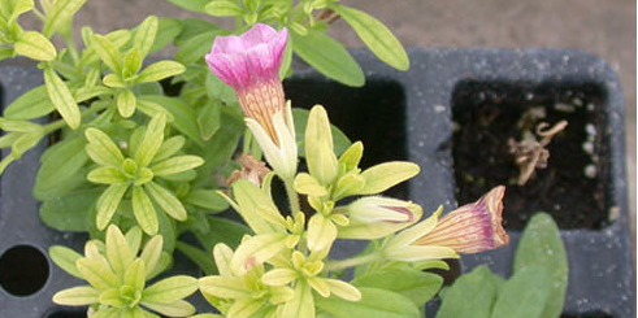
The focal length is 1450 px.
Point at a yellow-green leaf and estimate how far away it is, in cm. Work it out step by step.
Position in the image: (374, 36)
Edges: (333, 4), (408, 66)
Span in pixels = sqrt((408 - 333)^2 + (66 - 4)^2) = 97 px
Actual span: about 2.4 cm
Depth = focal length * actual span / span in pixels = 1450 * 2.4 / 97 = 35.9 cm
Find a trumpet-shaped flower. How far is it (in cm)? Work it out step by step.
Position in the image: (452, 231)
Edges: (385, 255), (500, 216)
Span in pixels = sqrt((500 - 385)^2 + (255 - 216)^2) = 121 px
Actual span: about 2.7 cm
Depth = focal length * actual span / span in pixels = 1450 * 2.7 / 121 = 32.4 cm
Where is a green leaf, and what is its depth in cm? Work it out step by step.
Position in the image: (403, 283)
Edges: (354, 279), (439, 287)
Span in pixels = sqrt((439 - 354)^2 + (287 - 279)^2) = 85 px
Actual span: about 2.0 cm
Depth = focal length * actual span / span in pixels = 1450 * 2.0 / 85 = 34.1 cm
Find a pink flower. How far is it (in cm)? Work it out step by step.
Position in the image: (252, 70)
Edges: (242, 34), (276, 143)
Span in pixels = sqrt((276 - 242)^2 + (143 - 34)^2) = 114 px
Actual span: about 2.5 cm
Depth = focal length * actual span / span in pixels = 1450 * 2.5 / 114 = 31.8 cm
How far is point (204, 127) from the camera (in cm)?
35.7
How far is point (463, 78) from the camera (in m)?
0.410
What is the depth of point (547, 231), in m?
0.397
